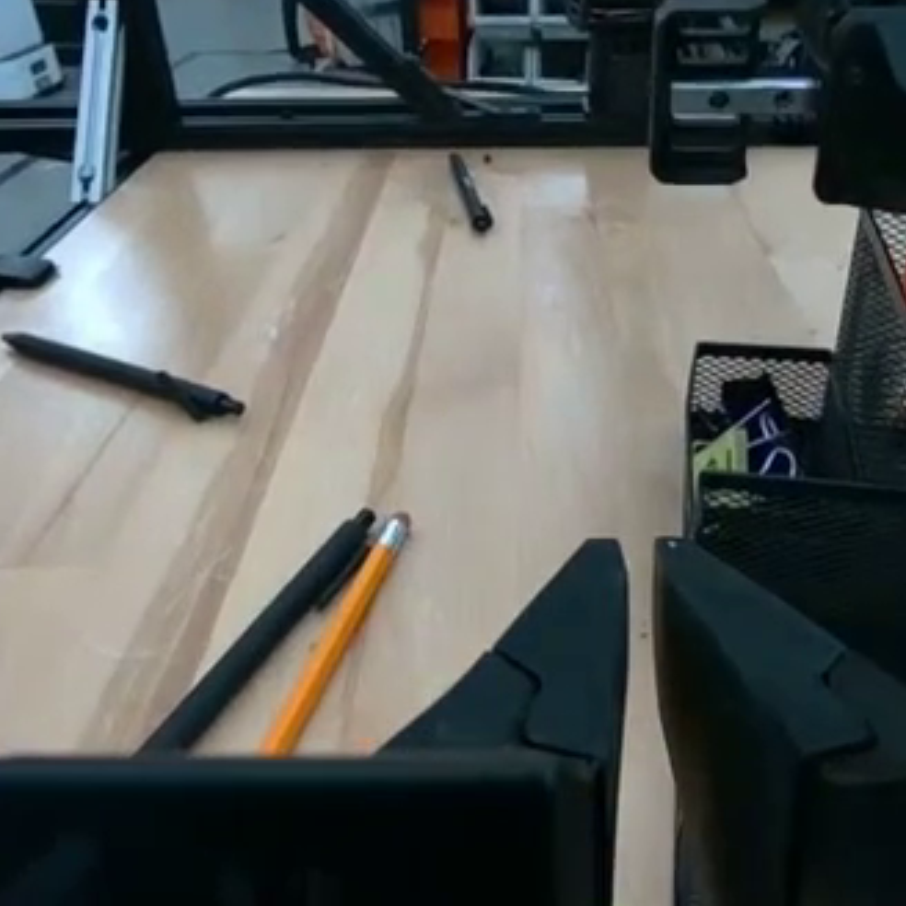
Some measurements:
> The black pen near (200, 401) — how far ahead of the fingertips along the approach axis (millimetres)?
251 mm
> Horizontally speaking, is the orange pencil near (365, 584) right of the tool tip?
no
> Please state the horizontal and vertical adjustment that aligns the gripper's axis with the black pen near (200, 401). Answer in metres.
0.15 m left, then 0.07 m down
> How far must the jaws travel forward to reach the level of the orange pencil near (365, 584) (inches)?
6 in
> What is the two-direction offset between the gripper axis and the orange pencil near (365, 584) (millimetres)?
67 mm left, then 91 mm down
